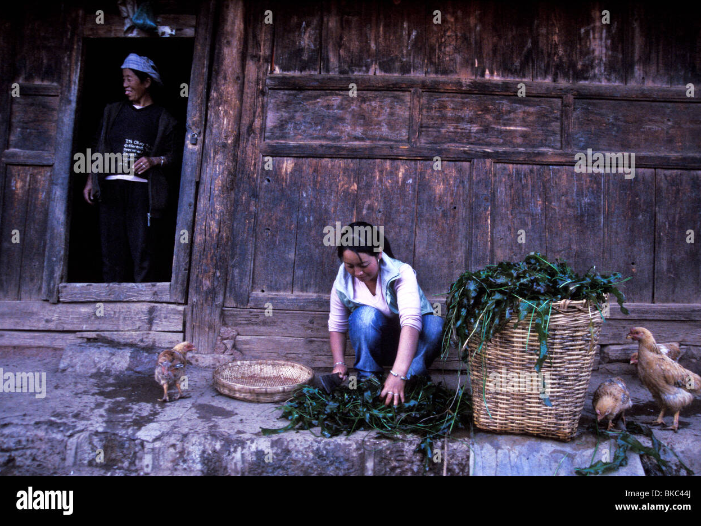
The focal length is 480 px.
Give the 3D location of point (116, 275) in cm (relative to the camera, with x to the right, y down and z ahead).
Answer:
(-212, 12, 439)

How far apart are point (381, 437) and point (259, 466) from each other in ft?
2.27

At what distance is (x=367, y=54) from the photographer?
4.10 m

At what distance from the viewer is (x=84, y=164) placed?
4.30m

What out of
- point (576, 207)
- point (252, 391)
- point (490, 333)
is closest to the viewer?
point (490, 333)

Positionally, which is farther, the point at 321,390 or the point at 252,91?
the point at 252,91

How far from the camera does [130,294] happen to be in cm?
407

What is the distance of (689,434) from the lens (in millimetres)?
2753

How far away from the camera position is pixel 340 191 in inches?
159

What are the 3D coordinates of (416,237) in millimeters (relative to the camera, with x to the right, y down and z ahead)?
(545, -214, 3995)

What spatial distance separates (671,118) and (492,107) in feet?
4.86

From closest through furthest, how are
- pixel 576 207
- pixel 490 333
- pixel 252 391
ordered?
pixel 490 333
pixel 252 391
pixel 576 207

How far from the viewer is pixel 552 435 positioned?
8.49 ft

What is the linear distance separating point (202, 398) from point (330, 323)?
1.00 meters

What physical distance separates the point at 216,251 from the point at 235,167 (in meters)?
0.73

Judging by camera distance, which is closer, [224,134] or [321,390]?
[321,390]

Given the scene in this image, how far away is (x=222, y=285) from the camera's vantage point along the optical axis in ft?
13.2

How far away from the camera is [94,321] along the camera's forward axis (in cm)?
409

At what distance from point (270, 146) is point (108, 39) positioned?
6.19ft

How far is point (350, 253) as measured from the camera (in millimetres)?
3022

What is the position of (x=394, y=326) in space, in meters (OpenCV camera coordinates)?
(0.32, 0.45, 3.44)

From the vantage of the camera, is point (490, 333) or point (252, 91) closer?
point (490, 333)

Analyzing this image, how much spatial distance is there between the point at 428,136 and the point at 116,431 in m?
3.11
